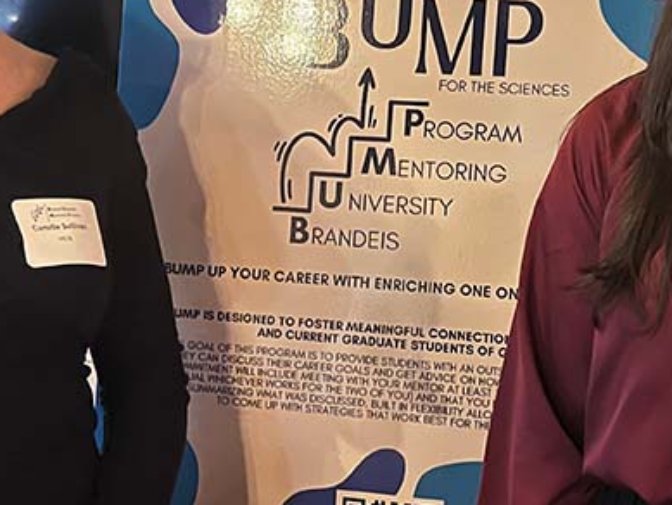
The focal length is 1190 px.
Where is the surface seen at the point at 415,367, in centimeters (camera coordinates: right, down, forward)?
(11, 15, 163)

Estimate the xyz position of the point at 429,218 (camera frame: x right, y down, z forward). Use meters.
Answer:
(0.13, -0.05, 1.60)

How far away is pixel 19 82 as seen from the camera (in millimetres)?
1250

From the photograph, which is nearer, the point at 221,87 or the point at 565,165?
the point at 565,165

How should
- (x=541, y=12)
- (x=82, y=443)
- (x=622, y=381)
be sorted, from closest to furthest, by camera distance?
(x=622, y=381) < (x=82, y=443) < (x=541, y=12)

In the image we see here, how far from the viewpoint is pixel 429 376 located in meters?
1.62

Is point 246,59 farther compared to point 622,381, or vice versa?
point 246,59

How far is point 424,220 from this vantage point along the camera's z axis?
1.60 m

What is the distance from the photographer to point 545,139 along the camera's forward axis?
157cm

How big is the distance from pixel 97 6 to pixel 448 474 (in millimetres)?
897

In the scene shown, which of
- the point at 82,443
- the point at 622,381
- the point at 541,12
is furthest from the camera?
the point at 541,12

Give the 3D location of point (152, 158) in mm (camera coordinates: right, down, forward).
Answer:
(-255, -132, 1662)

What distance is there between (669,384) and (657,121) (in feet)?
0.75

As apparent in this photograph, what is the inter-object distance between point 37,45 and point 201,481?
0.73m

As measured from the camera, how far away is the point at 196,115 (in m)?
1.64

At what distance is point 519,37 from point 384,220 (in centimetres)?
30

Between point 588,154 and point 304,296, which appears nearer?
point 588,154

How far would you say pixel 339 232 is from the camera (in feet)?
5.31

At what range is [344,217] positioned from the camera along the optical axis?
162 centimetres

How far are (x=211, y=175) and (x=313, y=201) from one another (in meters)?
0.15

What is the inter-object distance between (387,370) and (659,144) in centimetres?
69

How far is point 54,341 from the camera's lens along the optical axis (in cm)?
118

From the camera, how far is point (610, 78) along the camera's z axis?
5.10ft
